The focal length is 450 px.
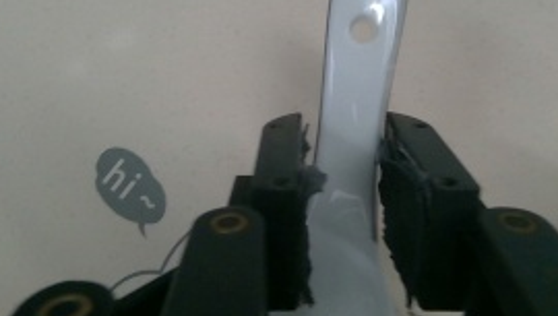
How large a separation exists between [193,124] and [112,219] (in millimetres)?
41

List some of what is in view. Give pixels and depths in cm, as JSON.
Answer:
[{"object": "white ceramic spoon", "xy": [362, 85], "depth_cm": 8.8}, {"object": "beige tray", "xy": [23, 3], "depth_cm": 18.3}]

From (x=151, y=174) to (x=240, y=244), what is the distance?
97mm

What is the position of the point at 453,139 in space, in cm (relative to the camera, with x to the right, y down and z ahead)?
(5.5, -0.6, 13.9)

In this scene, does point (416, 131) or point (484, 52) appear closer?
point (416, 131)

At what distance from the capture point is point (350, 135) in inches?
3.67

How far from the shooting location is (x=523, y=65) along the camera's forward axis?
0.139 m

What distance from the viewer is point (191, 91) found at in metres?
0.160

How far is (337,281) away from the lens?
0.331ft

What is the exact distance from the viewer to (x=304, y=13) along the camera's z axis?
0.519ft

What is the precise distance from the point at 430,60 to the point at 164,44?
0.314 feet

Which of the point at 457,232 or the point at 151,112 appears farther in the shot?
the point at 151,112

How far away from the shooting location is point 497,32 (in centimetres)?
14.3

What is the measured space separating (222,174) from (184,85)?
0.036m

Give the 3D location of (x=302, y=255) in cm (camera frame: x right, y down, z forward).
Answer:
(0.4, 1.7, 7.8)

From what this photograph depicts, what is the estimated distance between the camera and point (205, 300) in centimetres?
5.6

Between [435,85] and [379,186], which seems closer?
[379,186]

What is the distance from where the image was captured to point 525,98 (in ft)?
0.449
